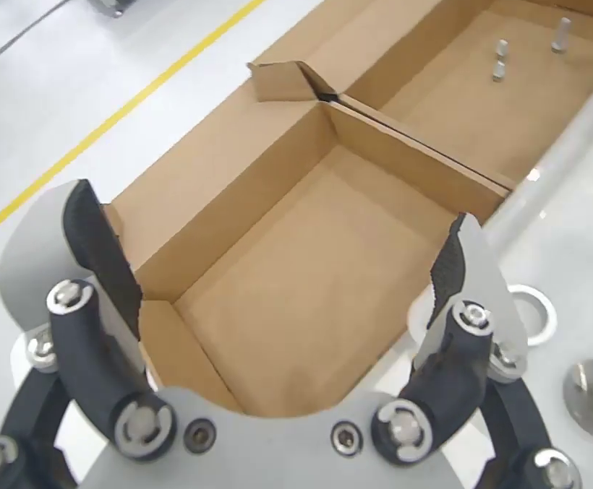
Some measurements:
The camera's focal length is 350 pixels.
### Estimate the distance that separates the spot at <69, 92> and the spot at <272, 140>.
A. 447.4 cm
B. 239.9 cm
B

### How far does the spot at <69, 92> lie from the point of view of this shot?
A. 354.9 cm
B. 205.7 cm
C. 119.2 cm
B

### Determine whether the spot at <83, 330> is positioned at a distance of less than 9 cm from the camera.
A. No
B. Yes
B

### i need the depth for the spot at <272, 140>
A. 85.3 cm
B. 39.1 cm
B

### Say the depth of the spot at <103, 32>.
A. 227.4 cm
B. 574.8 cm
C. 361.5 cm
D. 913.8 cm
A

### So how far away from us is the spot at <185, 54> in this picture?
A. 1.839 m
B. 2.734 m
A

